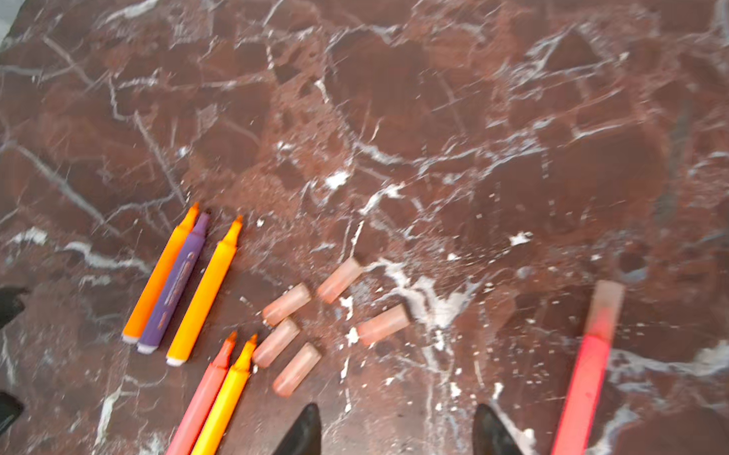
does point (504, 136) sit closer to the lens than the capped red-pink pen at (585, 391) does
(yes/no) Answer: no
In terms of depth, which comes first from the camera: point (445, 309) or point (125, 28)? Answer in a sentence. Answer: Point (445, 309) is in front.
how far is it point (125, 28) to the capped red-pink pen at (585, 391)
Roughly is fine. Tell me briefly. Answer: Roughly 593 millimeters.
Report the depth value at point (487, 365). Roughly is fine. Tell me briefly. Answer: Approximately 226 millimeters.
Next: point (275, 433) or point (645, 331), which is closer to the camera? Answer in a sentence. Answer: Point (645, 331) is the nearer one.
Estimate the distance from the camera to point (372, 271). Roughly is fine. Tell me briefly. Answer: 268 millimeters or so.
